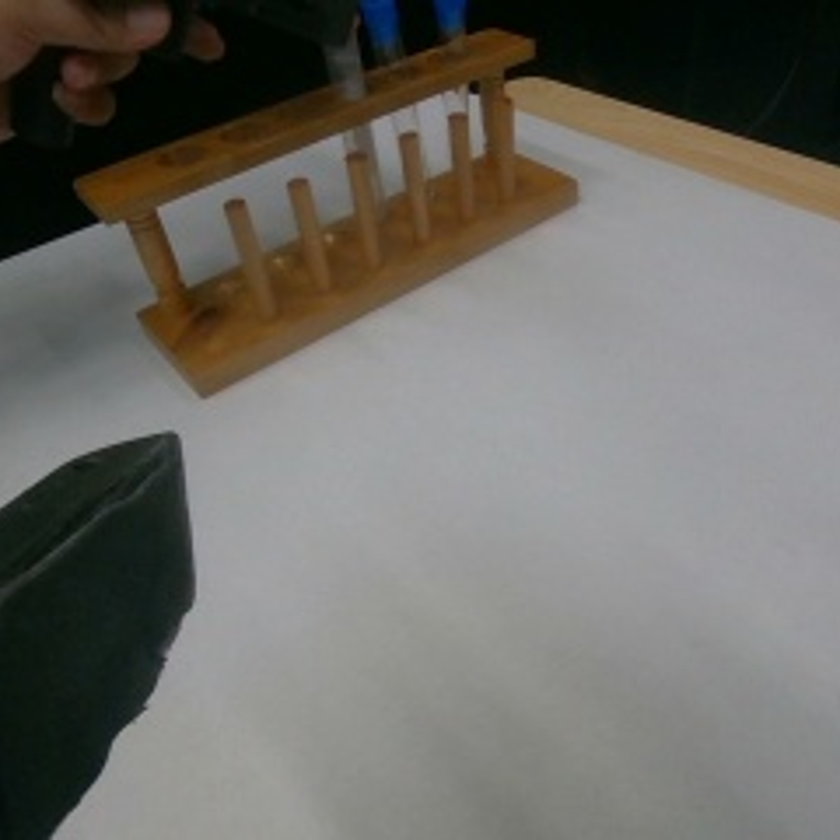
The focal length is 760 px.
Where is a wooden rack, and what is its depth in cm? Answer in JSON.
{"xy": [229, 323], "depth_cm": 35.8}
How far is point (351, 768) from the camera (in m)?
0.218
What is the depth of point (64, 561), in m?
0.065
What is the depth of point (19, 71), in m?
0.307
